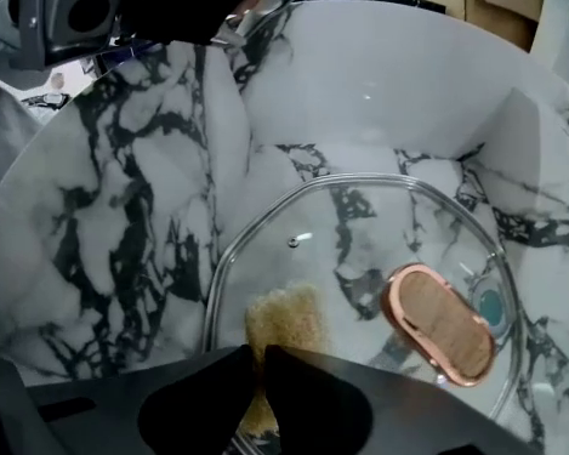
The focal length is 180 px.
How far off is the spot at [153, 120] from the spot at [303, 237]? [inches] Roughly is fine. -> 6
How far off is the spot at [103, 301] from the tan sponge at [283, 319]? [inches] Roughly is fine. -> 4
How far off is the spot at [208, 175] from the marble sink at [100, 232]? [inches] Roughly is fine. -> 4
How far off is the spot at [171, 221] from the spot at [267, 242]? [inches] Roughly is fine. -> 4
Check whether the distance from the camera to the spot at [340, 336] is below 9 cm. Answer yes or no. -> no
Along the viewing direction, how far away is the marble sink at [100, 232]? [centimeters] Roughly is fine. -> 6
